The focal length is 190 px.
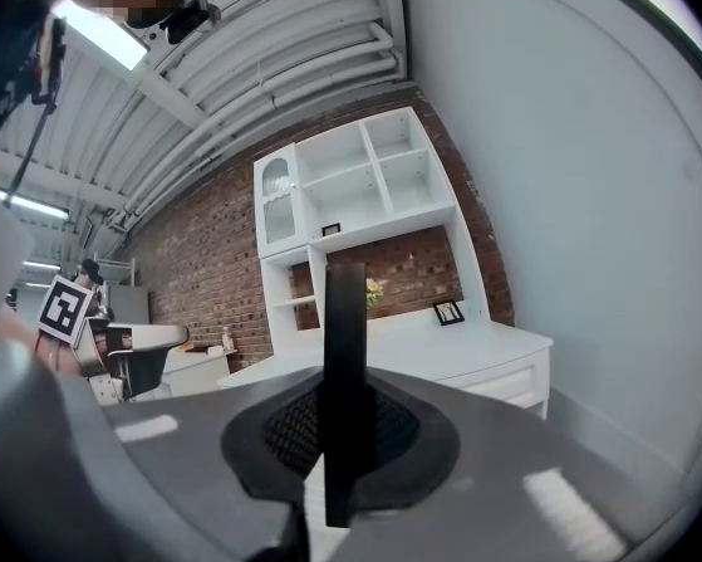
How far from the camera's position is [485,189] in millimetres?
899

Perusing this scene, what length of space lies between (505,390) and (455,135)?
1403mm

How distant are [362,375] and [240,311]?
146.4 centimetres

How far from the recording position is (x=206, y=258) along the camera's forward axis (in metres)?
1.41

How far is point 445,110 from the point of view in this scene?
922mm

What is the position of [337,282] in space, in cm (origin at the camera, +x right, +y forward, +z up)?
(-0.7, 9.9, -0.1)

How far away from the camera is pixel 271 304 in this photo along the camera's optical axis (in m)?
0.90

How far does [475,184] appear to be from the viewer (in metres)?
0.98

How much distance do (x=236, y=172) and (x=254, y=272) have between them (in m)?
0.98

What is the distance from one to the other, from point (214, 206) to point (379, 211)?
1.51m

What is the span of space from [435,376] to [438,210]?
656 mm

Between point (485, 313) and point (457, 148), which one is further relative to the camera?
point (457, 148)

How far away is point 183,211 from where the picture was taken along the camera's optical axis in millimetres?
1548

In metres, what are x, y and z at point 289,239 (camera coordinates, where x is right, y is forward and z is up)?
(-0.296, 0.869, 0.198)

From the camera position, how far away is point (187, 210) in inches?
60.31

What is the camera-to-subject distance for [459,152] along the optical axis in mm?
1010

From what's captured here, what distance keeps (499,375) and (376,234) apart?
2.494 feet

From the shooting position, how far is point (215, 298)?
1353 millimetres

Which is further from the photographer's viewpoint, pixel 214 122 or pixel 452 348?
pixel 214 122

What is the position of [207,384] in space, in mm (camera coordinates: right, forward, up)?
(-895, 947, -667)

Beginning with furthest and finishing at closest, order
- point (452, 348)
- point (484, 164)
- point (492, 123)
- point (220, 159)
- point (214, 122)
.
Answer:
point (220, 159) > point (214, 122) > point (484, 164) > point (492, 123) > point (452, 348)

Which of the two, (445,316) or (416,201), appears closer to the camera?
(445,316)

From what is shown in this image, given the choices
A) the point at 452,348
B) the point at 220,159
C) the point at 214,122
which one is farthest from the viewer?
the point at 220,159
